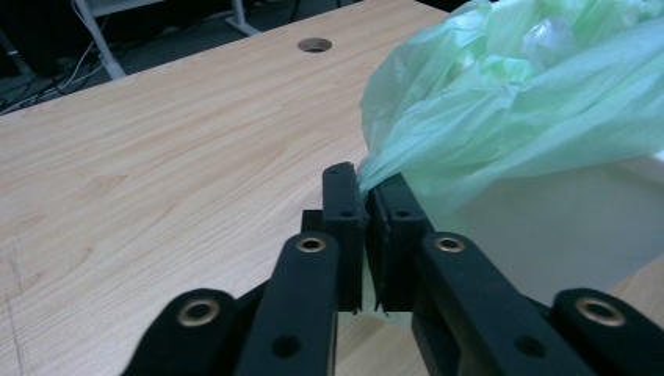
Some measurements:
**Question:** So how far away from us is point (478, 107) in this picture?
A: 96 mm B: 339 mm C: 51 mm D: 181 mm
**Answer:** A

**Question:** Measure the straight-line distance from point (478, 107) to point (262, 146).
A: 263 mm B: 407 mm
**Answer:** A

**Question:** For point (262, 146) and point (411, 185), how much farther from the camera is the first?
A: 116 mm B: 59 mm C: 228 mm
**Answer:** C

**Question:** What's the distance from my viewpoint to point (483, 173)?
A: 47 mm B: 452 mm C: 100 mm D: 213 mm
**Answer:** C

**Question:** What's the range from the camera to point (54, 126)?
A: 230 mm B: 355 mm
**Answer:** B

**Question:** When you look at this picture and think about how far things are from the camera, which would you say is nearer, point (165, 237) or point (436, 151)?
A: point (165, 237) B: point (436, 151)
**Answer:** B

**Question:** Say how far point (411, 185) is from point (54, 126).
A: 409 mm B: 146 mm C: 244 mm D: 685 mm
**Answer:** A

